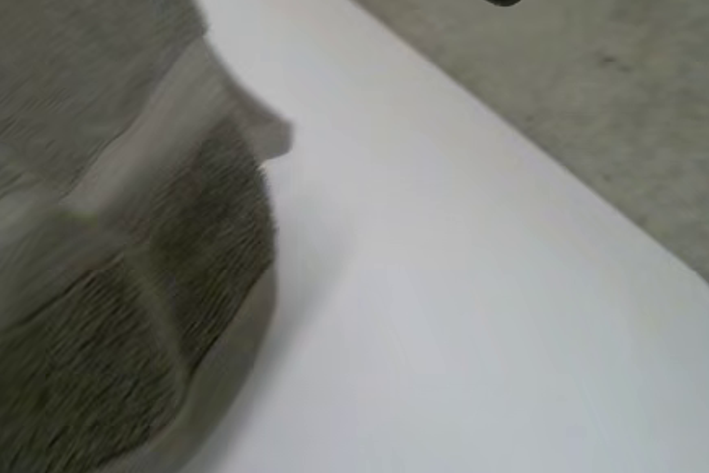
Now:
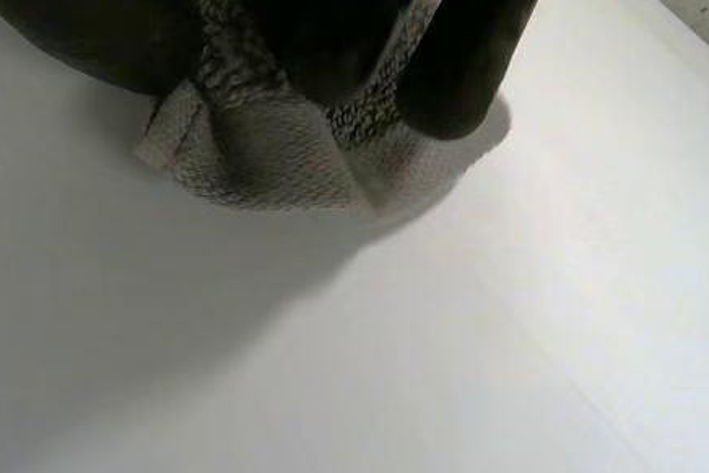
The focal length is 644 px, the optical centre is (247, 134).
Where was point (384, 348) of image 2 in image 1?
out of view
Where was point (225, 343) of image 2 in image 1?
out of view
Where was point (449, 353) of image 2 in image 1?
out of view
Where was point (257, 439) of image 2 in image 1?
out of view
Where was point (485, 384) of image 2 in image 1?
out of view
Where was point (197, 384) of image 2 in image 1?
out of view
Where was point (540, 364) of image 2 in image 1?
out of view
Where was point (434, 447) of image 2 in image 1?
out of view
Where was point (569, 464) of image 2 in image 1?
out of view
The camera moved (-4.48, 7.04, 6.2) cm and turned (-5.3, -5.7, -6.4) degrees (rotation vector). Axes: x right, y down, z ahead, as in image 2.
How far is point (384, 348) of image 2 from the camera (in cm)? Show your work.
Match in image 1: out of view, so can't triangulate
Estimated depth ≈ 18.2 cm
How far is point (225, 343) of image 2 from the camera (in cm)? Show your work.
Match in image 1: out of view, so can't triangulate
Estimated depth ≈ 16.5 cm
